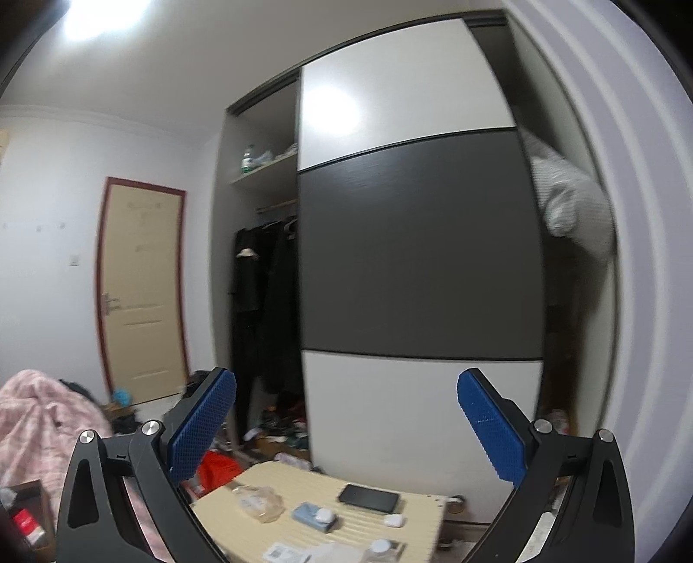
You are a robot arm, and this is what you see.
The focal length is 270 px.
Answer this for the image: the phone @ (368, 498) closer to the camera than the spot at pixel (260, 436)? Yes.
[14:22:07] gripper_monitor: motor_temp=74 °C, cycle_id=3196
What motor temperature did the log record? 74 °C
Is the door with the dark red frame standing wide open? No, it looks shut.
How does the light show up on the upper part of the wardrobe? It leaves a bright, glaring reflection on the glossy white panel.
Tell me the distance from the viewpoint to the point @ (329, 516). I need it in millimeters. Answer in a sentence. The range from the camera to the point @ (329, 516) is 471 mm.
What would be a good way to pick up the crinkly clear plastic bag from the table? Pinch a loose fold of the plastic gently and lift it slowly, in case something is inside.
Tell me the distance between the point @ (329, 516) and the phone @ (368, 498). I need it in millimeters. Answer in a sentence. The point @ (329, 516) and the phone @ (368, 498) sit about 123 mm from each other.
